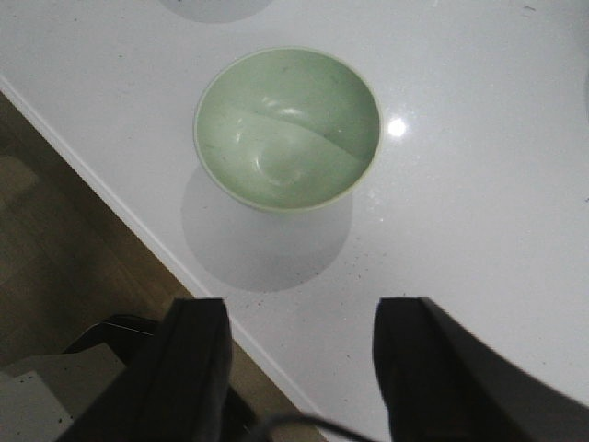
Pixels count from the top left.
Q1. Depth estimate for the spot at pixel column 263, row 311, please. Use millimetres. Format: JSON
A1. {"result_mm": 337}

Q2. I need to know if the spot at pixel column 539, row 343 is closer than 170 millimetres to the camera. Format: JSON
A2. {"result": false}

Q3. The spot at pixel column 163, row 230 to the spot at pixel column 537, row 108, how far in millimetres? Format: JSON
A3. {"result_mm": 336}

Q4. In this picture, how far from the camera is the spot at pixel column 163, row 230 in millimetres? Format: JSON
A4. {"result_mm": 359}

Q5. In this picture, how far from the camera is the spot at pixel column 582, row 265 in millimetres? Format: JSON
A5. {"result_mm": 350}

